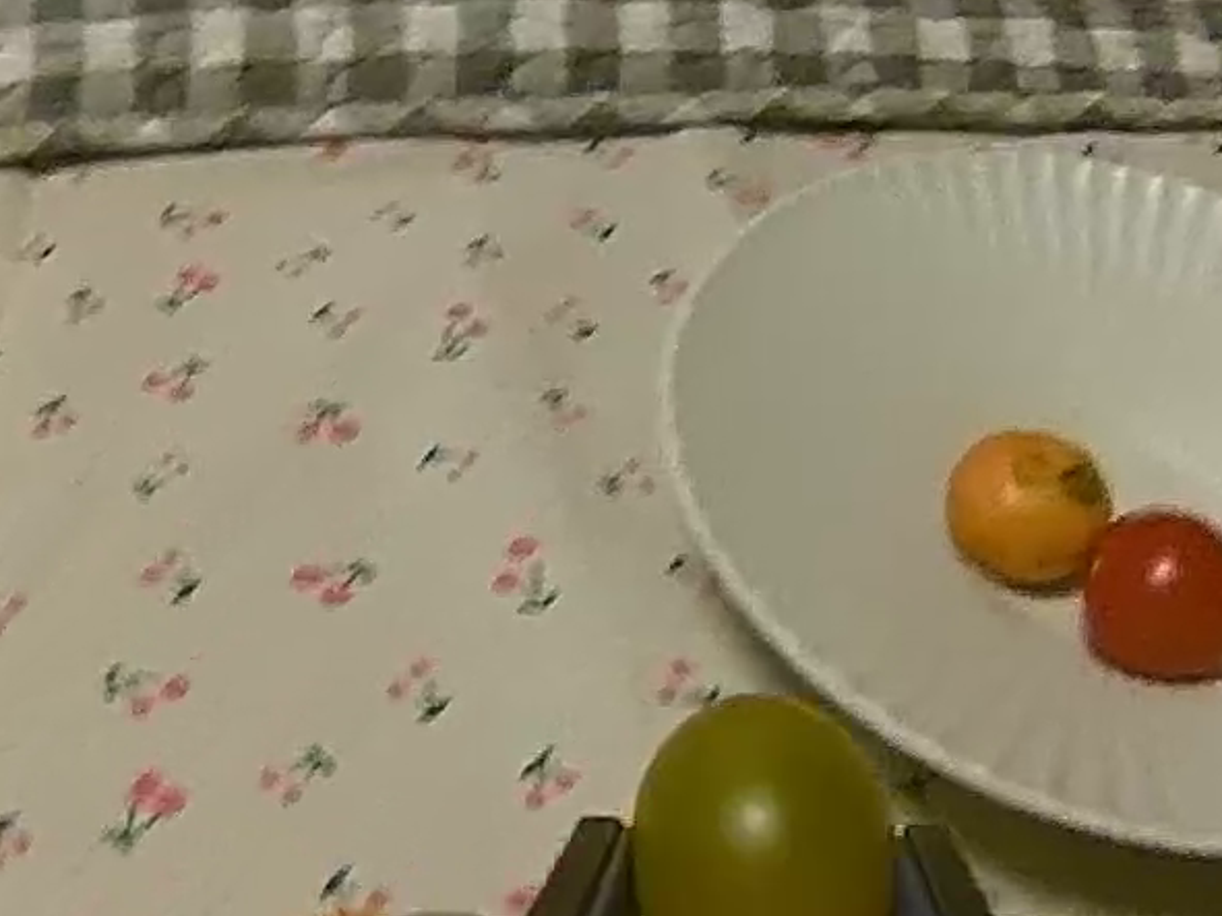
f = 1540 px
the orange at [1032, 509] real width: 3 cm
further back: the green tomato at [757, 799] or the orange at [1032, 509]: the orange
